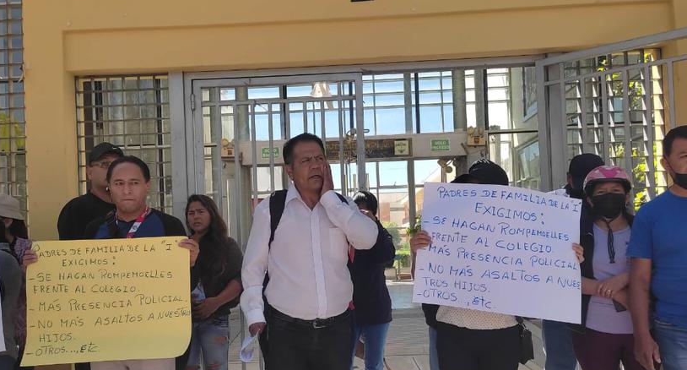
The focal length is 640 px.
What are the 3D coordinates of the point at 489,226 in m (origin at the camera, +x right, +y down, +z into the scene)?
(0.69, 0.20, 3.04)

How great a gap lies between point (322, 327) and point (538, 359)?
4.36 metres

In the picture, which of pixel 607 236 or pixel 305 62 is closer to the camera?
pixel 607 236

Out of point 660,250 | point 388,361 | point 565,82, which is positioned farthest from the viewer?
point 388,361

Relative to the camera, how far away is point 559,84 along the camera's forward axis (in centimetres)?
461

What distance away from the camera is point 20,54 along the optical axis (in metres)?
4.77

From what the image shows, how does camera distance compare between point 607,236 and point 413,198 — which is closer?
point 607,236

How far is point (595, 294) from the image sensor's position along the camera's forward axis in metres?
3.16

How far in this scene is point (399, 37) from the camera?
4.59m

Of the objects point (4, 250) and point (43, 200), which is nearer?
point (4, 250)

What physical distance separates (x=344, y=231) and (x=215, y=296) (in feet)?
4.86

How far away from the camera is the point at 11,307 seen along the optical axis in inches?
127

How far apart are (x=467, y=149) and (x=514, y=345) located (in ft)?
39.9

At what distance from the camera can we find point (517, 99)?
50.3 feet

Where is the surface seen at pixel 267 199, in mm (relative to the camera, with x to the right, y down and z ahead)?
(-366, 71, 3041)

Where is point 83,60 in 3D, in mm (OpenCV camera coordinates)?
(-1914, -918, 4646)

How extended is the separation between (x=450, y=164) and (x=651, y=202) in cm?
1260

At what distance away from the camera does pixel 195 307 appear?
3880 millimetres

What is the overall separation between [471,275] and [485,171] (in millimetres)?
541

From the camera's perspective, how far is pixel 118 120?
16.0 ft

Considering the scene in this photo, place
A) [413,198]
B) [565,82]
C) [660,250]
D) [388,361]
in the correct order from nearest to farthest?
[660,250] < [565,82] < [388,361] < [413,198]

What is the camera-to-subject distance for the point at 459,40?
15.1 feet

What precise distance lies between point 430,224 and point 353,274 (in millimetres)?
595
